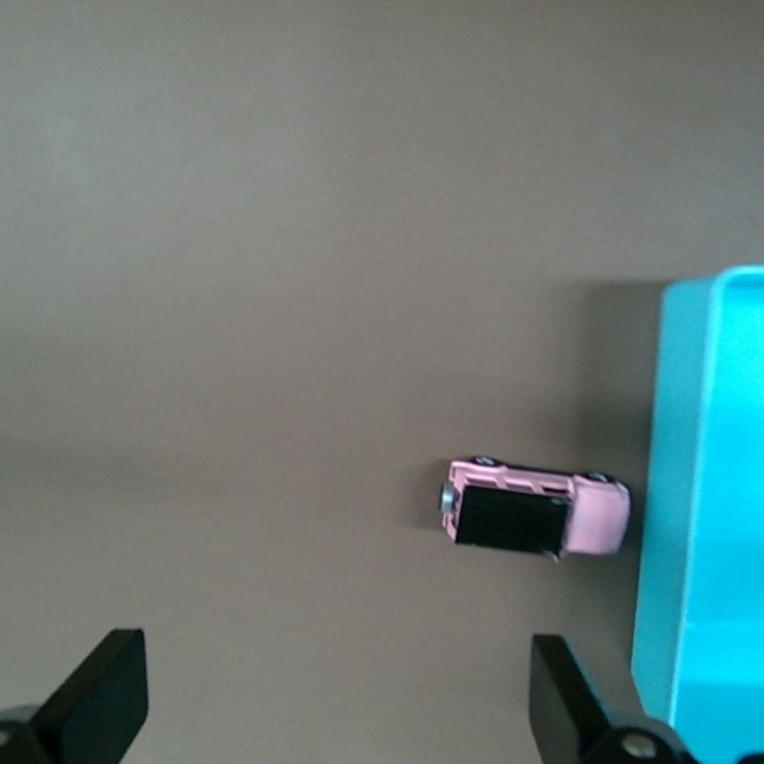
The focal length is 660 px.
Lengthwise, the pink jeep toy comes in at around 12.2 cm.
